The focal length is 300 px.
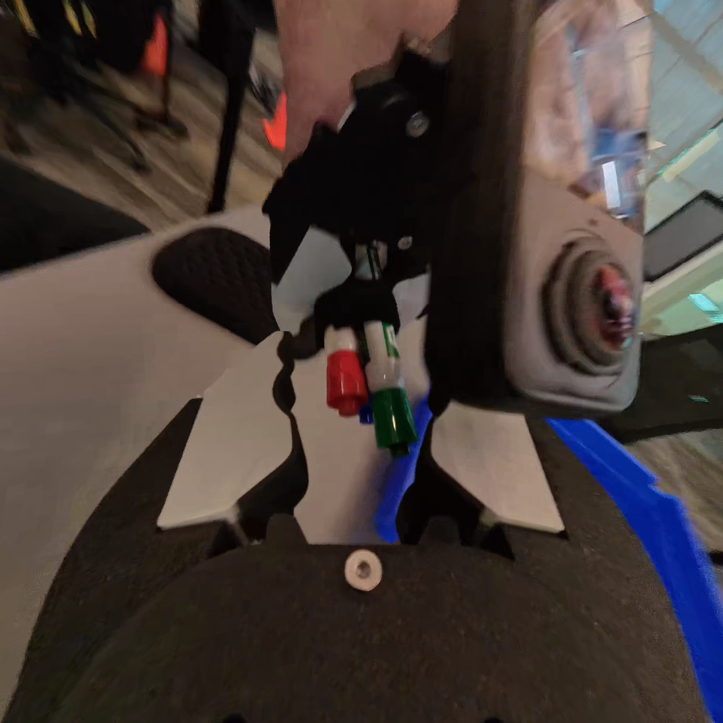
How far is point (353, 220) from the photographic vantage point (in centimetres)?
11.5

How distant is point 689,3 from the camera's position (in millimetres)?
2837

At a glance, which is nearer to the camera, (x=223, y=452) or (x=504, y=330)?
(x=504, y=330)

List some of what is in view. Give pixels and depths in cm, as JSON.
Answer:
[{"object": "blue bin", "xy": [626, 489], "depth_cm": 35.2}]

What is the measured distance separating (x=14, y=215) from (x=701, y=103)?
5.413 meters

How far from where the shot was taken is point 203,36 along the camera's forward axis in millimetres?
2353

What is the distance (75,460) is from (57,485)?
0.58 inches

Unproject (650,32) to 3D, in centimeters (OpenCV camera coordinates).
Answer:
(6.2, -7.0, 6.5)

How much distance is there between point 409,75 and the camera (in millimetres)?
78

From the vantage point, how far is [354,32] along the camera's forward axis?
0.313ft

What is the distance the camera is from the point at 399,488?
23.0 centimetres

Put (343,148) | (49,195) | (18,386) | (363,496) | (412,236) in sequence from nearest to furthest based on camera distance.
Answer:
1. (343,148)
2. (412,236)
3. (18,386)
4. (363,496)
5. (49,195)

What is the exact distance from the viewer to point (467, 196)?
0.055 metres

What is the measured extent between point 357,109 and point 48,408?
0.804 ft

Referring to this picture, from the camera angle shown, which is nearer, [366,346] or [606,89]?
[606,89]

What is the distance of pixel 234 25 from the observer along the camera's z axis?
40.0 cm

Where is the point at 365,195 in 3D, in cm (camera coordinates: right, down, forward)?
(0.2, -5.8, 10.6)

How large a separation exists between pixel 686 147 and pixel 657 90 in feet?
2.280
